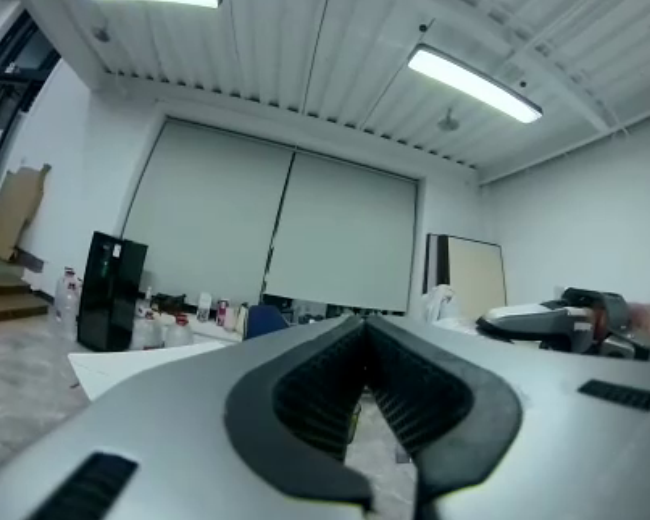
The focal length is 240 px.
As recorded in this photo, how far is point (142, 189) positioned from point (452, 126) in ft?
11.835

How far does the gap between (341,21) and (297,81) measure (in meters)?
0.919

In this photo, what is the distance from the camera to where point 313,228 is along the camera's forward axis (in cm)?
309.2

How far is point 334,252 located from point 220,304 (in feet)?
4.858

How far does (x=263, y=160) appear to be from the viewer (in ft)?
9.769

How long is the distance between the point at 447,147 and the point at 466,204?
945 millimetres

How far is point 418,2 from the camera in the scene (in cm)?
83.1

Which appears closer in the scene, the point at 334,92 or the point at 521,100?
the point at 521,100

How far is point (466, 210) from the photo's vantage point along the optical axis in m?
3.185

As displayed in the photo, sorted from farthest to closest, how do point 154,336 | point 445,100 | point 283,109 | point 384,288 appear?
point 384,288, point 283,109, point 154,336, point 445,100

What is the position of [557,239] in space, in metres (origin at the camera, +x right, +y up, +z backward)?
(2.682, 0.080, -2.112)

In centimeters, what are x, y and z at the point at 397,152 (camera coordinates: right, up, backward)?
(96.9, 143.2, -295.6)

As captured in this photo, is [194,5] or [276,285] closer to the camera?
[194,5]

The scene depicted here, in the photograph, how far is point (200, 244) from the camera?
9.379 ft

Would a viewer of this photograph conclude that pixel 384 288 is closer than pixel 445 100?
No

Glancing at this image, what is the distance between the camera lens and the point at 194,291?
112.42 inches

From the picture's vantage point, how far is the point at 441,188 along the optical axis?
3106mm

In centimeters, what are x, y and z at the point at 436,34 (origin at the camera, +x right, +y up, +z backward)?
(79.0, 163.6, -117.8)

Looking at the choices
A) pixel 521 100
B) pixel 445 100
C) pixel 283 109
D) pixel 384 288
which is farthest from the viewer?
pixel 384 288

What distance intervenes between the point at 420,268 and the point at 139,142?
3.949m

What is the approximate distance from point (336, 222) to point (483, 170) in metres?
2.415

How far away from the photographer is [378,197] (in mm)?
3239

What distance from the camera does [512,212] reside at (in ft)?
9.048
